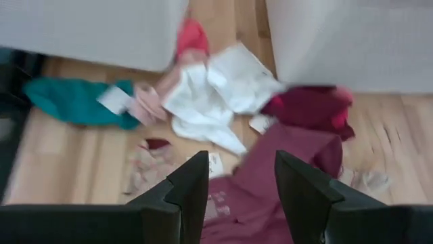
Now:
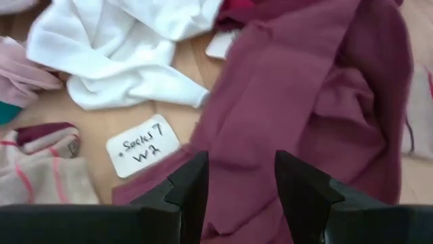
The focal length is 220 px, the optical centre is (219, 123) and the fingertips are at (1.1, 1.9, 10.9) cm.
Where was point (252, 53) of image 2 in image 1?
[274, 140]
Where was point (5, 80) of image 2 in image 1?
[148, 113]
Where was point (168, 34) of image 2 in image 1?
[233, 108]
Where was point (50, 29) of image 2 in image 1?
[178, 94]
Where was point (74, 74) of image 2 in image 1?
[179, 117]
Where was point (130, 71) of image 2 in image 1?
[209, 125]
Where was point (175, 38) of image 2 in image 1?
[236, 112]
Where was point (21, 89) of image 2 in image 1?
[152, 119]
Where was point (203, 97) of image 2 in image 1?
[242, 152]
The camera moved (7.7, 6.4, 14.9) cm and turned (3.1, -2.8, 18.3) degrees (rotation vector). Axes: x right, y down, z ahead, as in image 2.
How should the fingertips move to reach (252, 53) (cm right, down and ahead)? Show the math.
Same point in image 1: (274, 140)
Lens distortion: small
Corrected for the turn = (274, 140) rotated by (-3.1, 2.8, -18.3) degrees = (290, 132)
Parallax in y = 132 − 53 = 79 px
Pixels from centre = 132 − 123 = 9 px
Depth = (focal length × move down − pixels from centre × move ahead) ÷ parallax = (220 × 6.4 − 9 × 14.9) ÷ 79 = (1408 − 134.1) ÷ 79 = 1273.9 ÷ 79 = 16.1 cm
Right of the camera = (x − centre x) × depth ÷ focal length = (252 − 219) × 16.1 ÷ 220 = 2.4 cm
Down from the camera = (y − centre y) × depth ÷ focal length = (53 − 123) × 16.1 ÷ 220 = -5.1 cm
Offset = (right, down, depth) − fingertips = (2.4, -5.1, 16.1) − (1.1, 1.9, 10.9) = (1.3, -7.0, 5.2) cm
Between the fingers? no
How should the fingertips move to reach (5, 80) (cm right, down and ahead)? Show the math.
Same point in image 1: (148, 113)
Lens distortion: small
Corrected for the turn = (148, 113) rotated by (-3.1, 2.8, -18.3) degrees = (162, 146)
Parallax in x = 162 − 5 = 157 px
Pixels from centre = 162 − 219 = -57 px
Depth = (focal length × move right − pixels from centre × move ahead) ÷ parallax = (220 × 7.7 − (-57) × 14.9) ÷ 157 = (1694 − (-849.3)) ÷ 157 = 2543.3 ÷ 157 = 16.2 cm
Right of the camera = (x − centre x) × depth ÷ focal length = (5 − 219) × 16.2 ÷ 220 = -15.8 cm
Down from the camera = (y − centre y) × depth ÷ focal length = (80 − 123) × 16.2 ÷ 220 = -3.2 cm
Offset = (right, down, depth) − fingertips = (-15.8, -3.2, 16.2) − (1.1, 1.9, 10.9) = (-16.9, -5.1, 5.3) cm
Between the fingers? no
